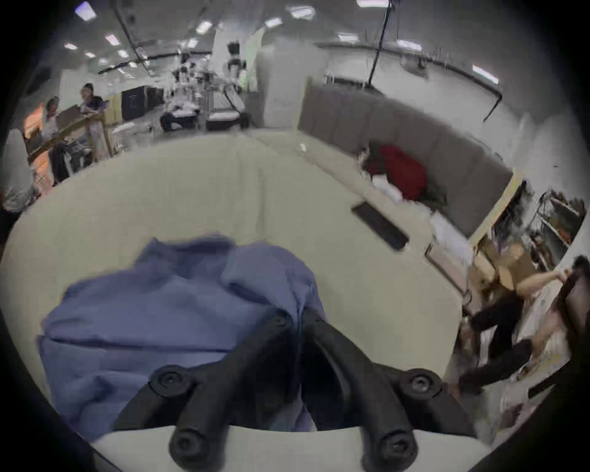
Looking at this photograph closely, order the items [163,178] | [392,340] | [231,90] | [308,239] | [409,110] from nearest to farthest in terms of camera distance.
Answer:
1. [392,340]
2. [308,239]
3. [163,178]
4. [409,110]
5. [231,90]

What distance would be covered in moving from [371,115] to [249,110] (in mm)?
3105

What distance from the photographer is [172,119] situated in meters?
2.099

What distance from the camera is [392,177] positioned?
1.773ft

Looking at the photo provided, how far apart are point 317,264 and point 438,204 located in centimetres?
59.5

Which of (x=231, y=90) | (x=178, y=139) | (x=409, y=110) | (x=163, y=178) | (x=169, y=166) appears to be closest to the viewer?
(x=163, y=178)

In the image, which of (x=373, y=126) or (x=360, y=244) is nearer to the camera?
(x=360, y=244)

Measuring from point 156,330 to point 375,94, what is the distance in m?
0.982

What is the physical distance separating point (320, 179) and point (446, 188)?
0.491m

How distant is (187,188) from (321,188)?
34.3 centimetres

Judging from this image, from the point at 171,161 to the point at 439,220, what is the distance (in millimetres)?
950

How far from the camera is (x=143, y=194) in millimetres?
308

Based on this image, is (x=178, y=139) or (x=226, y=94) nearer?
(x=178, y=139)

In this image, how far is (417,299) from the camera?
0.259 m

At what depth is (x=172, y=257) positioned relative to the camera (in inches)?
7.77

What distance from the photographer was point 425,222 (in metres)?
0.474

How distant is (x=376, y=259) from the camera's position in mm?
312

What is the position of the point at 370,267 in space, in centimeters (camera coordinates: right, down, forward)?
(13.5, 5.6, 29.3)

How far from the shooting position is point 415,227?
0.432 m

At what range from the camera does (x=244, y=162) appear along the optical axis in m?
0.500

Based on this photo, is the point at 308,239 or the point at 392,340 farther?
the point at 308,239

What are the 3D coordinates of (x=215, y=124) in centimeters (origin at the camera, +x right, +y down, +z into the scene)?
(-117.3, -165.1, 206.8)

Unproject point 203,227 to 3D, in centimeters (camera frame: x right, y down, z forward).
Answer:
(-16.0, -1.6, 27.9)
